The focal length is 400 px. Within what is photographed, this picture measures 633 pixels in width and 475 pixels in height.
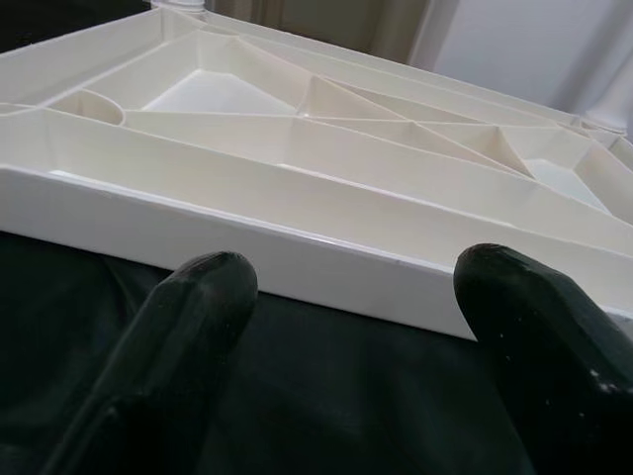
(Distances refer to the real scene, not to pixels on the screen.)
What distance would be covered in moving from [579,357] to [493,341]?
0.022 m

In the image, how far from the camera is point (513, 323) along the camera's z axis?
2.93 inches

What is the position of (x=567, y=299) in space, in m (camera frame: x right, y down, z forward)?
(0.042, 0.011, 0.068)

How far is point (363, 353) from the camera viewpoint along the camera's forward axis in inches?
5.84

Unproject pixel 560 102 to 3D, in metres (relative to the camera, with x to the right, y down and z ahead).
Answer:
(0.296, -0.166, 0.492)

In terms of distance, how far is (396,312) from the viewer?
15.5 centimetres

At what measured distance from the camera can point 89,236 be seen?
0.142 metres

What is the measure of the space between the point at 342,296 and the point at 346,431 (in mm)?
46

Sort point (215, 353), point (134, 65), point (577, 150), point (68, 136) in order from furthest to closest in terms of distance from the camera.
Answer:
1. point (577, 150)
2. point (134, 65)
3. point (68, 136)
4. point (215, 353)

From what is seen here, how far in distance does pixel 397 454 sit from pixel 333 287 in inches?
2.24

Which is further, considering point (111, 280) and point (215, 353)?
point (111, 280)

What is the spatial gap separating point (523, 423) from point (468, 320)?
0.028 meters

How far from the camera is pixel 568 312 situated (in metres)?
0.066

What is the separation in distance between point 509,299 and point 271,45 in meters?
0.274

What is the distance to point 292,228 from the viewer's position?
0.441 ft

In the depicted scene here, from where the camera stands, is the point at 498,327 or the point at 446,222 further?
the point at 446,222

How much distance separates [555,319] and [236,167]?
10.7cm

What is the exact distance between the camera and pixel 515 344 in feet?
0.241

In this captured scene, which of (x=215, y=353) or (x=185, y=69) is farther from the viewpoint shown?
(x=185, y=69)

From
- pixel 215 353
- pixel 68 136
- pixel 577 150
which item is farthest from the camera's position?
pixel 577 150

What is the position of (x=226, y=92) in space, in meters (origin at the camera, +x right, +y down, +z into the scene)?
(-0.064, -0.098, 0.272)

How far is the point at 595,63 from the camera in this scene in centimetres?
46.5

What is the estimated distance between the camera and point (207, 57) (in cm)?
29.5
